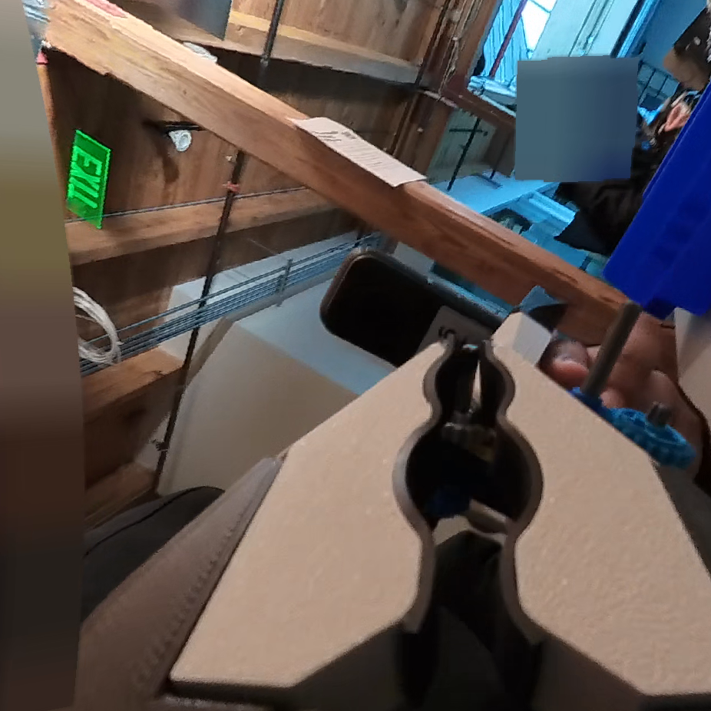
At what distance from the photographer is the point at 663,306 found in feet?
1.78

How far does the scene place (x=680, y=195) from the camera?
0.48 meters

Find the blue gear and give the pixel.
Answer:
(653,439)

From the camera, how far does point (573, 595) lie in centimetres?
6.8

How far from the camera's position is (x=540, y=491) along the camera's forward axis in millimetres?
85

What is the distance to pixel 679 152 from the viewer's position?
46.5 centimetres

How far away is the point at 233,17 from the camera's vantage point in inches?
150.37

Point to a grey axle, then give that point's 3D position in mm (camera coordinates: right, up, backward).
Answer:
(613,348), at (70, 2, -156)

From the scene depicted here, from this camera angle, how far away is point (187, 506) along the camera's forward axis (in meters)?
0.41
